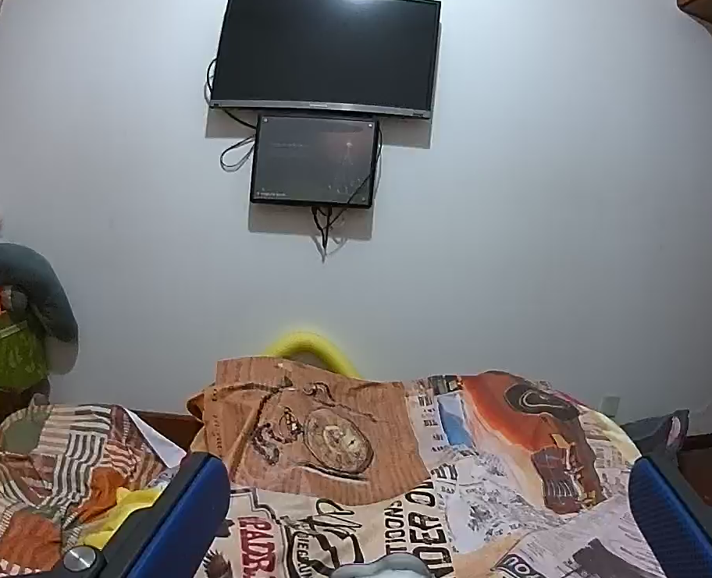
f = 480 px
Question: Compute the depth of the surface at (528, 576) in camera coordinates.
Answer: 0.38 meters.

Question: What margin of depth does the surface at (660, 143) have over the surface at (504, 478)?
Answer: 0.95 meters.

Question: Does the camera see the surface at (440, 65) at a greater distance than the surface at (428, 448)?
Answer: Yes.

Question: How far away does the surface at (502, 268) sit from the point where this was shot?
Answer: 1.65 meters.

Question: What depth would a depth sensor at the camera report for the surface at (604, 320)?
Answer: 1.69 meters.

